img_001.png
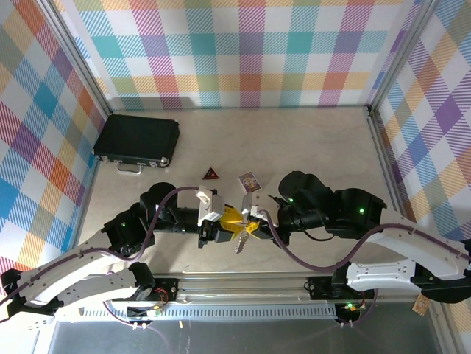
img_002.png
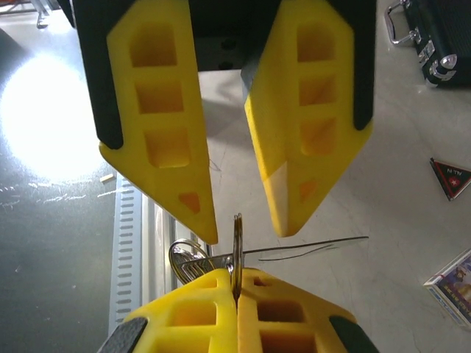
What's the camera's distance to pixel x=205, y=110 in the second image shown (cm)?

about 49.3 cm

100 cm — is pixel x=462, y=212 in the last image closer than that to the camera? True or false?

true

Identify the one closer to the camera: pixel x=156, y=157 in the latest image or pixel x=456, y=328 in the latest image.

pixel x=156, y=157 in the latest image

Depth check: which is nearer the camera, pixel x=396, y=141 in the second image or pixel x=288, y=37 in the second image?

pixel x=288, y=37 in the second image

